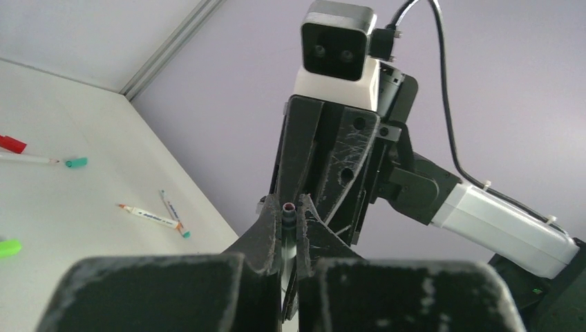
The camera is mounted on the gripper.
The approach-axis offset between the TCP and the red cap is 18.7cm.
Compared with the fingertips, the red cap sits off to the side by 36.7cm left.
